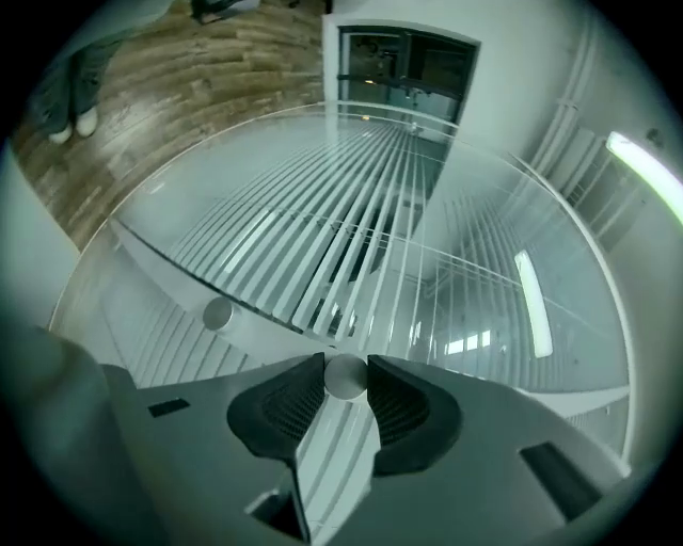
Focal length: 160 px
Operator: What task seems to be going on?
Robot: The gripper seems to be reaching for or grasping a small round grey object on a shiny, see-through surface.
Operator: Please tell me the depth of the round knob seen at <344, 381> as seen from the camera. (in centimeters) Answer in a sentence.
Robot: That's 10 centimeters.
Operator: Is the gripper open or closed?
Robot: The gripper is partly open, with a narrow gap between its two black fingers.
Operator: I want to know how far the spot at pixel <477, 190> is from the camera. (in centimeters) Answer in a sentence.
Robot: The spot at pixel <477, 190> sits about 33 centimeters away.
Operator: Checking: how far is the spot at pixel <391, 284> from my camera right now in centimeters? Answer in a sentence.
Robot: It's roughly 18 centimeters from the lens.
Operator: What's the range from the camera to the spot at pixel <267, 235> in centimeters? Answer in a sentence.
Robot: I'd say 22 centimeters.
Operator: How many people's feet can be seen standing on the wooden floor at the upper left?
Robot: One person's pair of feet can be seen there.
